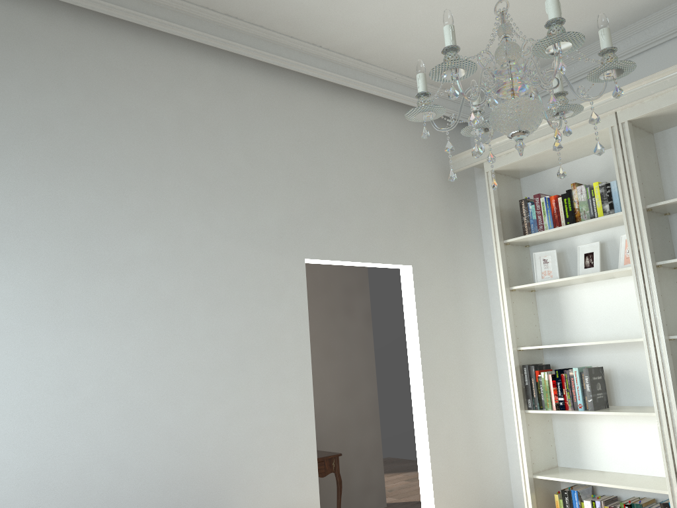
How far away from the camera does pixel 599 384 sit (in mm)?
3622

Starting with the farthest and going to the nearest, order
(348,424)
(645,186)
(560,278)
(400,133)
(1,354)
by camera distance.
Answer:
(348,424) → (400,133) → (560,278) → (645,186) → (1,354)

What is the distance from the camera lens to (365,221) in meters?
3.88

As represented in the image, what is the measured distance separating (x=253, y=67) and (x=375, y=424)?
3.61m

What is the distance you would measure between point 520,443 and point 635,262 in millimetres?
1384

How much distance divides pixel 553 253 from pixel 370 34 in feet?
6.18

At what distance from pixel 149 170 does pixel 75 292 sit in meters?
0.73

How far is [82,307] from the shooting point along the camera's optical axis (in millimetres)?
2686

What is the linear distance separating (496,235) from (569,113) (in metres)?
2.25

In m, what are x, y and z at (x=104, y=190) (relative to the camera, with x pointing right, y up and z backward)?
(-1.14, 0.31, -2.85)

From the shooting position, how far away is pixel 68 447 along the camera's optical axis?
2.54 m

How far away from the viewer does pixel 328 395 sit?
540 cm

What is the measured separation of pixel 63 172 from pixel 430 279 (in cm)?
247

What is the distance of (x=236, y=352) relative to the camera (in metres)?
3.12

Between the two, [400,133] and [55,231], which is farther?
[400,133]

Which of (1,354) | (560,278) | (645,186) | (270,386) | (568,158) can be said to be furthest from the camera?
(568,158)

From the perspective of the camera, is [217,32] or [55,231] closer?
[55,231]

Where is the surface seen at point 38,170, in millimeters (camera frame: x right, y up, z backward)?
(-1373, 379, -2678)

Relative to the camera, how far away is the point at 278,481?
3.13 m

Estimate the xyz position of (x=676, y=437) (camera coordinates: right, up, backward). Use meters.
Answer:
(1.78, -0.97, -3.09)

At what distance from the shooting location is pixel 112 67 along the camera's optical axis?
9.81 feet

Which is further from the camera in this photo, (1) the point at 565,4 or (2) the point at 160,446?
(1) the point at 565,4

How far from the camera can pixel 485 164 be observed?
4.16m
